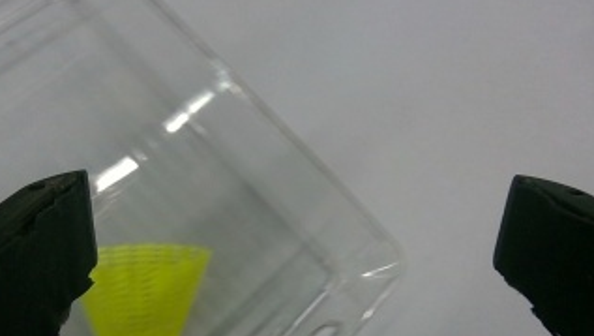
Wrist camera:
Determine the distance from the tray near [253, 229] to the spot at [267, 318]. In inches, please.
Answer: 1.9 inches
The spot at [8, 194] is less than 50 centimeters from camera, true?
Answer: yes
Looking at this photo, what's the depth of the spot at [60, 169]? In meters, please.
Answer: 0.217 meters
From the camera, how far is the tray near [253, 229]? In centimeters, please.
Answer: 23.0 centimeters
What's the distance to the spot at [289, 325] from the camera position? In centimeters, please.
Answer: 22.0 centimeters
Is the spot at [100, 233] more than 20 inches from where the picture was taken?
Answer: no
